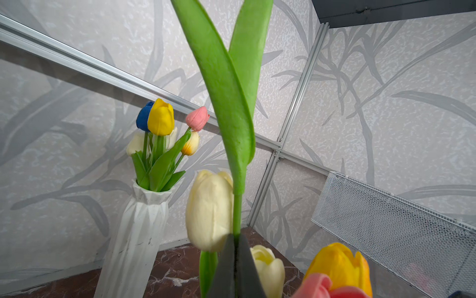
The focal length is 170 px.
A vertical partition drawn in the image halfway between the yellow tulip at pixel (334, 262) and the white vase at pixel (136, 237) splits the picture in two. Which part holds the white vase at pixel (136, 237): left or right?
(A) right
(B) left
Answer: (B)
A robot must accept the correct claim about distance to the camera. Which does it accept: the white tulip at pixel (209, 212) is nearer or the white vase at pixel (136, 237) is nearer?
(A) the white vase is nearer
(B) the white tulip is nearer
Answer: (B)
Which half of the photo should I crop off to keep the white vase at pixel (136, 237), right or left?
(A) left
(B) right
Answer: (B)
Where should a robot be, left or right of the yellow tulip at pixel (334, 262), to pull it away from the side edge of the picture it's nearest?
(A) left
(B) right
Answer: (A)
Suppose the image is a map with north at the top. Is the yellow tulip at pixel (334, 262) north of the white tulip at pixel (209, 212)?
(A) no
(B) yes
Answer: (A)
